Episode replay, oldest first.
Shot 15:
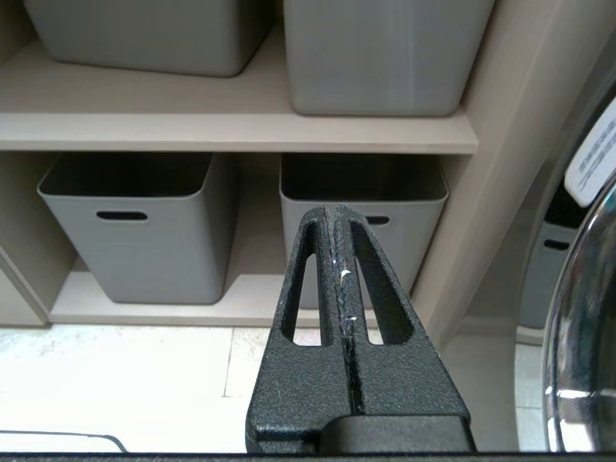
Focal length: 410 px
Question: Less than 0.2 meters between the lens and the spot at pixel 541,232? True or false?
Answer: False.

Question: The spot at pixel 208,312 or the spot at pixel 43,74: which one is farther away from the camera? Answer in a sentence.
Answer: Out of the spot at pixel 208,312 and the spot at pixel 43,74, the one further from the camera is the spot at pixel 208,312.

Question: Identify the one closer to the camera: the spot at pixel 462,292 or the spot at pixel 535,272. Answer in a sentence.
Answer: Between the spot at pixel 462,292 and the spot at pixel 535,272, the one that comes first in depth is the spot at pixel 535,272.

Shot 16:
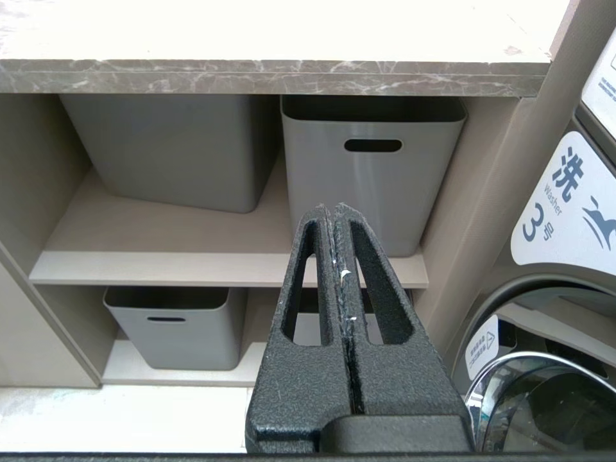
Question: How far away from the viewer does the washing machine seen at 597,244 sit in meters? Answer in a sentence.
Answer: The camera is separated from the washing machine seen at 597,244 by 0.332 meters.

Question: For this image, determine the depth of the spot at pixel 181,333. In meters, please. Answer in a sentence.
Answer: Relative to the camera, the spot at pixel 181,333 sits at a depth of 0.897 meters.

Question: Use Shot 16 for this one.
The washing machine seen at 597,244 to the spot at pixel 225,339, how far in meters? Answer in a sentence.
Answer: The actual distance between the washing machine seen at 597,244 and the spot at pixel 225,339 is close to 0.763 meters.

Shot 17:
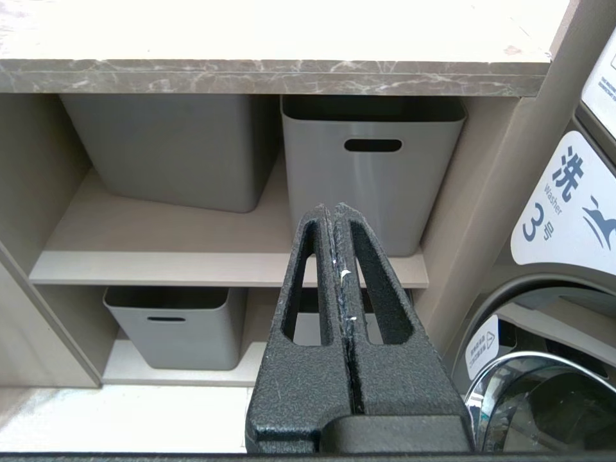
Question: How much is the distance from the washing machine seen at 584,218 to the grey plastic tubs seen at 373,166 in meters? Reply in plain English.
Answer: Straight-line distance, the washing machine seen at 584,218 to the grey plastic tubs seen at 373,166: 0.309 meters.

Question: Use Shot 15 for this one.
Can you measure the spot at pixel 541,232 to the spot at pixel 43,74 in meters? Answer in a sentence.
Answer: distance from the spot at pixel 541,232 to the spot at pixel 43,74 is roughly 0.731 meters

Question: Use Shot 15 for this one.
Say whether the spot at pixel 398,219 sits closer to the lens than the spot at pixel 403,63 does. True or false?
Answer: False.

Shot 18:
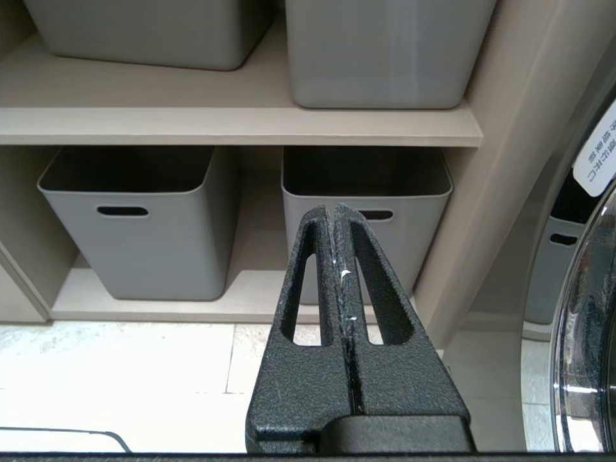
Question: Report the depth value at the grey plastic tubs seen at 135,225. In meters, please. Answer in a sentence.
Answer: The z-distance from the camera to the grey plastic tubs seen at 135,225 is 0.654 meters.

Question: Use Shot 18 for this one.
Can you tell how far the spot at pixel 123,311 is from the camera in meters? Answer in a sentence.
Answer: The camera sees the spot at pixel 123,311 at a depth of 0.817 meters.

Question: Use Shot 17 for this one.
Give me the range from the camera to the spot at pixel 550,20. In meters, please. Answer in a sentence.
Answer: The distance between the lens and the spot at pixel 550,20 is 0.412 meters.

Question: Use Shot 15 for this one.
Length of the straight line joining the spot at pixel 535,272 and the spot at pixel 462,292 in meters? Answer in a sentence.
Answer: The distance from the spot at pixel 535,272 to the spot at pixel 462,292 is 0.289 meters.

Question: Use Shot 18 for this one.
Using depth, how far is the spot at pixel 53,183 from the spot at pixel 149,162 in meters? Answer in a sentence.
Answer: Taking depth into account, the spot at pixel 53,183 and the spot at pixel 149,162 are 0.280 meters apart.

